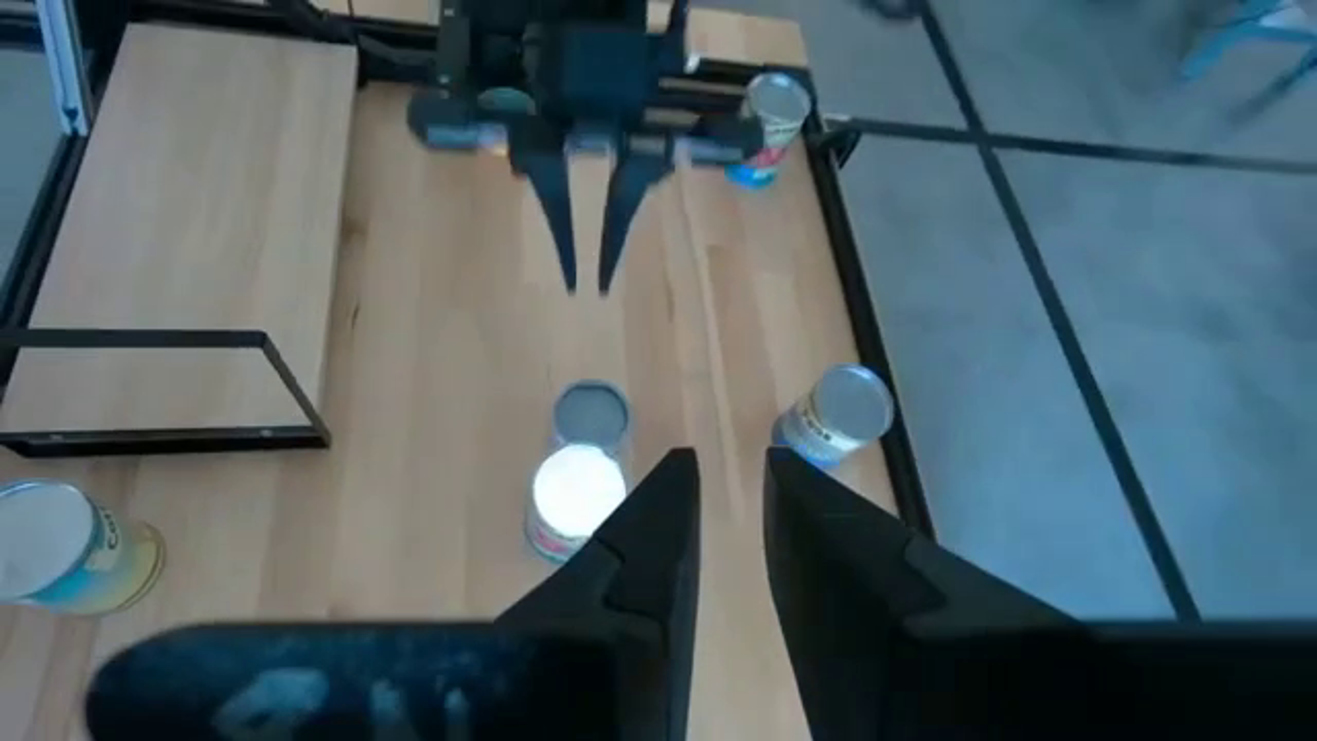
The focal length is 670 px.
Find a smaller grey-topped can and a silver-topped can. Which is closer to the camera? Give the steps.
Smaller grey-topped can: pixel (591, 410), depth ≈ 56.6 cm
Silver-topped can: pixel (778, 103), depth ≈ 68.8 cm
Compare the depths: 56.6 < 68.8
Answer: smaller grey-topped can
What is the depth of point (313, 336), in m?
0.52
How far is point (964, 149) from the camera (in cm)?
223.0
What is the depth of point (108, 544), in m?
0.40
